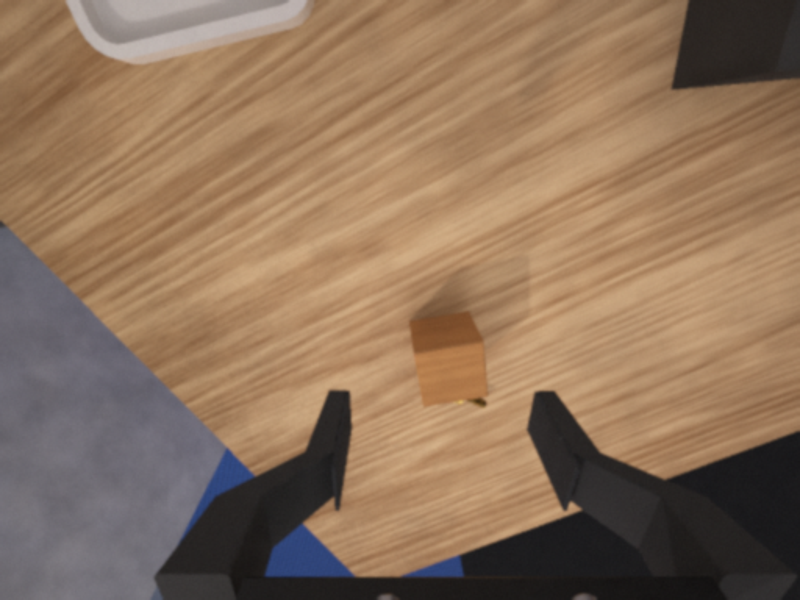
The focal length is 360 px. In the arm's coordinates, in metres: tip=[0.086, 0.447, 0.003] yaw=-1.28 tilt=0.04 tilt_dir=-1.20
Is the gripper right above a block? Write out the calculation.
Block: pixel (449, 358)
Where the gripper would land: (415, 294)
Error right in the image ≈ 0.016 m
Error up in the image ≈ -0.021 m
Image right, in the arm's axes = (cos(yaw), sin(yaw)) = (cos(-1.28), sin(-1.28)) = (0.287, -0.958)
Image up, in the arm's axes = (-sin(yaw), cos(yaw)) = (0.958, 0.287)
Move = error right × image right + error up × image up = 0.016 × (0.287, -0.958) + (-0.021) × (0.958, 0.287) = (-0.016, -0.021) m
Goal = tip + move = (0.086, 0.447) + (-0.016, -0.021) = (0.070, 0.426) m
Length of the move = √((-0.016)² + (-0.021)²) = 0.026 m
Lined up (within 0.02 m)? 0.026 ≥ 0.02, so no
